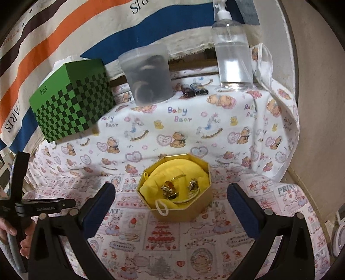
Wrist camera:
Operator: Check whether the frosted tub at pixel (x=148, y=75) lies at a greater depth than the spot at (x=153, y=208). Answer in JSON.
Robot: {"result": true}
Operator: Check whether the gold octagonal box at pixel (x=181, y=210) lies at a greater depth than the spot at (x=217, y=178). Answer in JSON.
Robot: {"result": false}
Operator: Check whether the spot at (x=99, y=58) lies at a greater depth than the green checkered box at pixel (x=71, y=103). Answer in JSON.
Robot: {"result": true}
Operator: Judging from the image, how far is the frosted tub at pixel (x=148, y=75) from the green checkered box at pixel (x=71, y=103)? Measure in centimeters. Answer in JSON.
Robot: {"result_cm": 14.6}
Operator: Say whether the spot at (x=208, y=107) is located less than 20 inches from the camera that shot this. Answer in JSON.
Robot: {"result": true}
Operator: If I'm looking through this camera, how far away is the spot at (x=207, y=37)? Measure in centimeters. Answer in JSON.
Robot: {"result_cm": 19.3}
